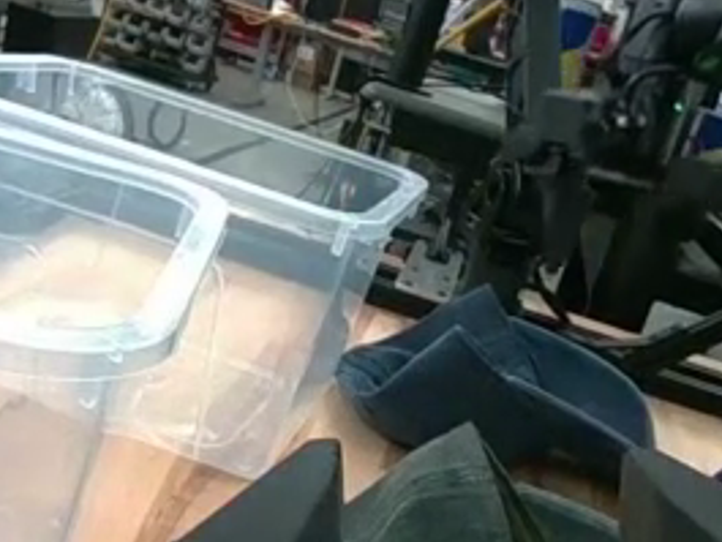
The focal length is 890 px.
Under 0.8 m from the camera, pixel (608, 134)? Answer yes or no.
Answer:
Yes.
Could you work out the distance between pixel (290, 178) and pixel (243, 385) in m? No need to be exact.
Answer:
Looks like 0.20 m.
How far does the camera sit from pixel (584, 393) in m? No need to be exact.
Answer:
Estimated at 0.60 m.
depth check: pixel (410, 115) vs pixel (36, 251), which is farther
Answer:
I think pixel (410, 115).
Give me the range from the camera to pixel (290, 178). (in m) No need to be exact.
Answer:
0.63 m or so.
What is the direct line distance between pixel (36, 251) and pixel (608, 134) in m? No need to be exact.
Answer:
0.40 m
